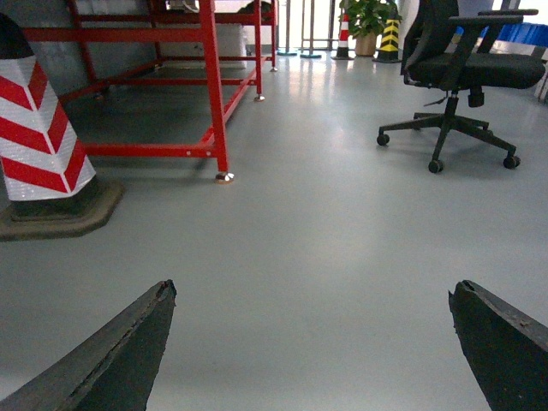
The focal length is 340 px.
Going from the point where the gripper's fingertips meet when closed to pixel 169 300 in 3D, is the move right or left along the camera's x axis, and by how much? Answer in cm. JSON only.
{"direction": "left", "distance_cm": 4.2}

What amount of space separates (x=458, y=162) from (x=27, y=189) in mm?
1730

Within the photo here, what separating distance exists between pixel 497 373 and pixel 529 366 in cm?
1.2

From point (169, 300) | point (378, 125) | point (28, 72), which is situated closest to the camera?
point (169, 300)

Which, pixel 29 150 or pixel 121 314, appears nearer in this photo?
pixel 121 314

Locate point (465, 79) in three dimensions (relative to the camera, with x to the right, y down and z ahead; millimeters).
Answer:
(746, -538, 1370)

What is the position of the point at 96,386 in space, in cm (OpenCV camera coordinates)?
(-3.7, 3.5, 6.8)

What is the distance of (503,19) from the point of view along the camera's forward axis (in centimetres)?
122.0

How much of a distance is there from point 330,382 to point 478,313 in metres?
0.670

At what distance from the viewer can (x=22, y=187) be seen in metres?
1.072

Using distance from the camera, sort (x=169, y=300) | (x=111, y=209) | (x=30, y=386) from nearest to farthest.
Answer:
(x=30, y=386), (x=169, y=300), (x=111, y=209)

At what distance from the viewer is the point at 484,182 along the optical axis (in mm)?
1420

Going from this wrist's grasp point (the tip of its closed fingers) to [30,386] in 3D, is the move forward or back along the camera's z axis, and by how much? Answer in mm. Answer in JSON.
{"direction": "back", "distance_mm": 36}

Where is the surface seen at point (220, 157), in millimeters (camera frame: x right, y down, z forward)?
(-237, -218, 1365)

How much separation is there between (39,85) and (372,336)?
45.92 inches

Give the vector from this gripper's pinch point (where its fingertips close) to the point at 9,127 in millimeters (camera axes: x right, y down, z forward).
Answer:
(-802, -274, 898)

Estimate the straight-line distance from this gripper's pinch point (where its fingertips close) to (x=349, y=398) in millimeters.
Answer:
654

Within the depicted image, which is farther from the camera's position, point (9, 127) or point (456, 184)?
point (456, 184)

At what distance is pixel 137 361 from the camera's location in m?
0.082

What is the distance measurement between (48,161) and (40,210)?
0.175 meters

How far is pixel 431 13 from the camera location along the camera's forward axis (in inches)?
54.57

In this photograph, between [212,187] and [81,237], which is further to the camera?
[212,187]

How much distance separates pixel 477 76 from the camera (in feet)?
4.425

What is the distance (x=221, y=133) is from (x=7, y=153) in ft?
2.212

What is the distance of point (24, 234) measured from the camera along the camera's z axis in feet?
3.508

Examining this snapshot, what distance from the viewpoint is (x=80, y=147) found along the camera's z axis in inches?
46.21

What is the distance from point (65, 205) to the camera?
111.4cm
